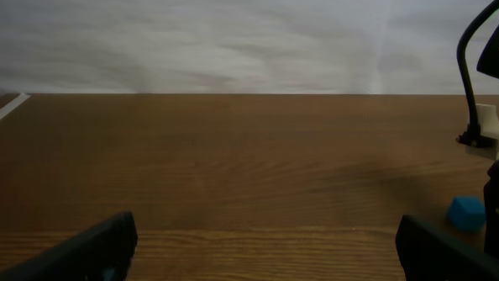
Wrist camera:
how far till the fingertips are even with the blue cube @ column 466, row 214 0.169 m
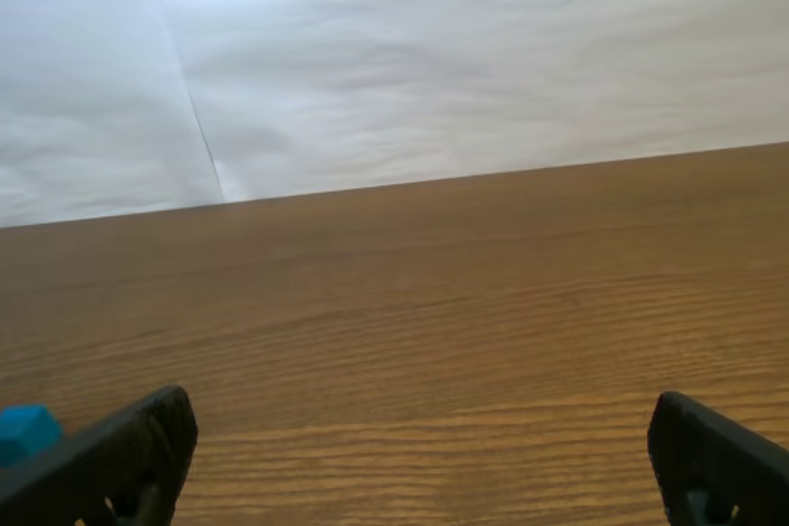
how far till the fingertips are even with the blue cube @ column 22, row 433 0.136 m
